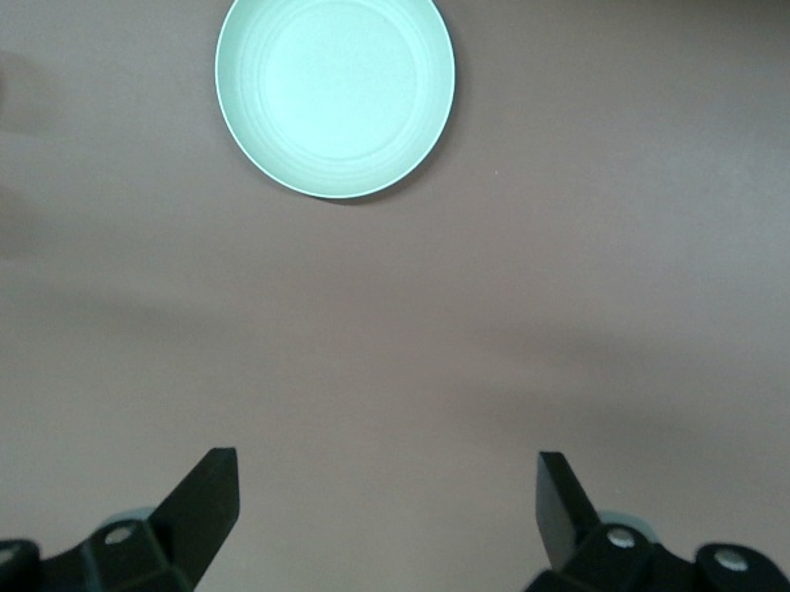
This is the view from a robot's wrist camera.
### What left-right shift would put the TCP in line with the green plate near (336, 77)?
[A] left 74 millimetres [B] right 74 millimetres
[A] left 74 millimetres

### How far into the scene is the green plate near (336, 77), counting from the camera?
[A] 306 millimetres [B] 824 millimetres [C] 502 millimetres [D] 186 millimetres
[C] 502 millimetres

### Gripper-frame vertical error to the green plate near (336, 77)?
[A] down 216 millimetres [B] up 216 millimetres
[B] up 216 millimetres

